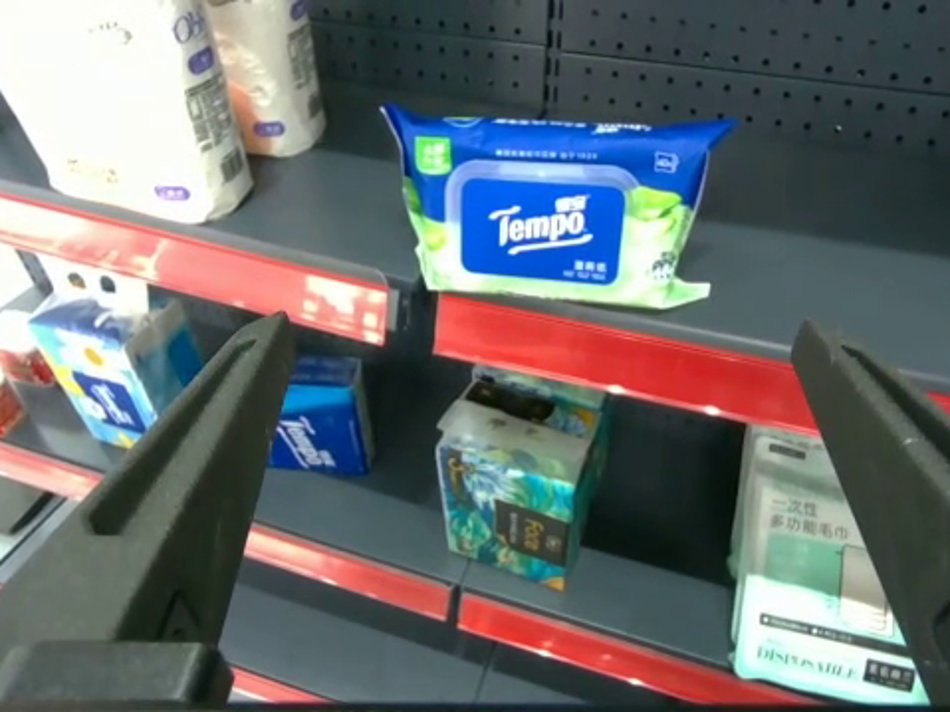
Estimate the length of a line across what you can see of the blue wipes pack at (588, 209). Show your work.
Physical span: about 17.2 cm
Edges: (407, 201), (692, 215)
Span in the image = sqrt((692 - 407)^2 + (215 - 201)^2) = 285 px
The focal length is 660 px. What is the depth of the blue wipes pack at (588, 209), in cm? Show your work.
Distance from the camera = focal length * physical span / span in the image = 660 * 17.2 / 285 = 39.8 cm
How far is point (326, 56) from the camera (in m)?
0.664
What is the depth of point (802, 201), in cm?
50.2
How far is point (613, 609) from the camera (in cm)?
67.4
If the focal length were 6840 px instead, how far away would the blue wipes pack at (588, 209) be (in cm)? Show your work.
Distance from the camera = focal length * physical span / span in the image = 6840 * 17.2 / 285 = 412.8 cm
